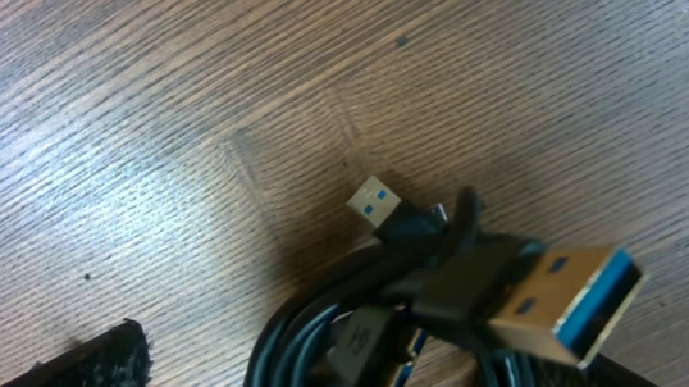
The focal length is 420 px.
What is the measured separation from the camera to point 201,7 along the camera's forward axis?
12.6 cm

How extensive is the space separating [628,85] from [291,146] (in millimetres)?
112

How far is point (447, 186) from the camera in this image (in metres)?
0.139

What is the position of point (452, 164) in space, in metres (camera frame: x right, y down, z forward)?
(0.036, -0.010, 0.138)

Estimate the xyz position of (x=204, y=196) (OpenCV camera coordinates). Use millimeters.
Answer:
(-46, 1, 137)

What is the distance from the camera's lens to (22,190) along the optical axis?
13.4 cm

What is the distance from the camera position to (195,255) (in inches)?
5.51

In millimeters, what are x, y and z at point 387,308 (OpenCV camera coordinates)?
(7, 19, 69)

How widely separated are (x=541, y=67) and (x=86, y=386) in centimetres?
14.5

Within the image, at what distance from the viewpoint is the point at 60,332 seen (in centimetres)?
14.3

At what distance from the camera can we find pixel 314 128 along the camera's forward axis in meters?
0.134

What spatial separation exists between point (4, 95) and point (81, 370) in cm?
10.3

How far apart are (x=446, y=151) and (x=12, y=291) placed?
154mm

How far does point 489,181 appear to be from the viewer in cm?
13.9

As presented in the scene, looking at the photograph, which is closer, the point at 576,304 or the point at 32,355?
the point at 576,304

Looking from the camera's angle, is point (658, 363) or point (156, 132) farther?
point (658, 363)

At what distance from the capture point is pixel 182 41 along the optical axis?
0.128 metres

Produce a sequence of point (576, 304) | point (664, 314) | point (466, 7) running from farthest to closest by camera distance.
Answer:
point (664, 314) > point (466, 7) > point (576, 304)

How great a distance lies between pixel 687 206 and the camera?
0.143m

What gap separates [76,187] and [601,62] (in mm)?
175

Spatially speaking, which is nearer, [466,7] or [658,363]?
[466,7]

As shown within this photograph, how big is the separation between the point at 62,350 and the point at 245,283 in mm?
70

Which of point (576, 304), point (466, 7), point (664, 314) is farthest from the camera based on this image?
point (664, 314)
